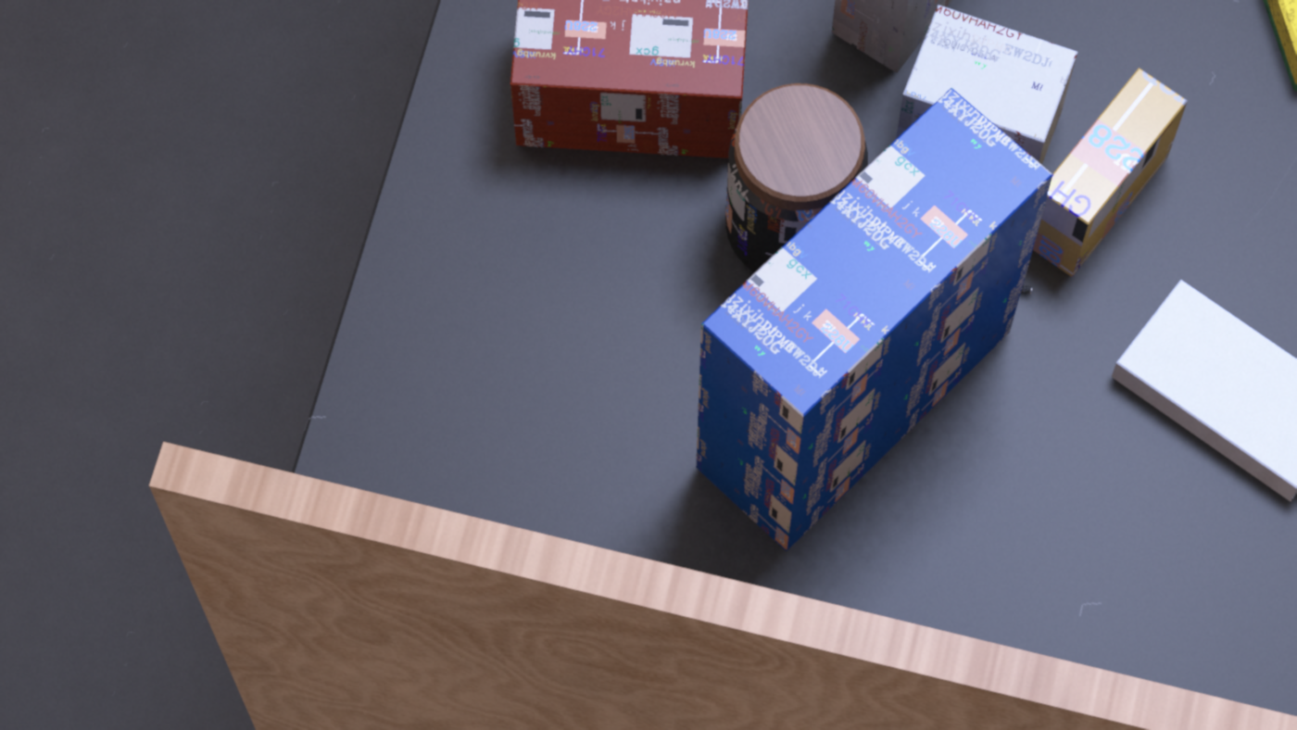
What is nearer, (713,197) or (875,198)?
(875,198)

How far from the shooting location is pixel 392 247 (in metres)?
1.662

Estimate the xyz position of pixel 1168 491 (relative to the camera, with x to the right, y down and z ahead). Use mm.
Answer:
(254, 62, 1616)

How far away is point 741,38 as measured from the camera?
5.327 ft

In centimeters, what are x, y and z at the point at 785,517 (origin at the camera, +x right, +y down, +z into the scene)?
(6.5, 7.2, 156.2)

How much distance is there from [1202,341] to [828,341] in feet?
0.874

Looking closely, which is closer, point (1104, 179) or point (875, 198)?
point (875, 198)

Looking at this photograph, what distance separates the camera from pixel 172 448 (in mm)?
1381

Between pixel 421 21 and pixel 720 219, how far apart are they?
97.1cm

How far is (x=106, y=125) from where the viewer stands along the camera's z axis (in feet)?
8.408

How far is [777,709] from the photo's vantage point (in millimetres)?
1450

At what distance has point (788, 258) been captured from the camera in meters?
1.453

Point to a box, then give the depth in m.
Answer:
(866, 318), 1.442 m

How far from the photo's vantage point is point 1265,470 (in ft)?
5.256

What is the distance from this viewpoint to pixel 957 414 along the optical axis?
64.17 inches

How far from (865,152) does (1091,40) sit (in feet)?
0.595

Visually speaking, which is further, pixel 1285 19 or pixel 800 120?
pixel 1285 19

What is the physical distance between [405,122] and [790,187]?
23.3 cm
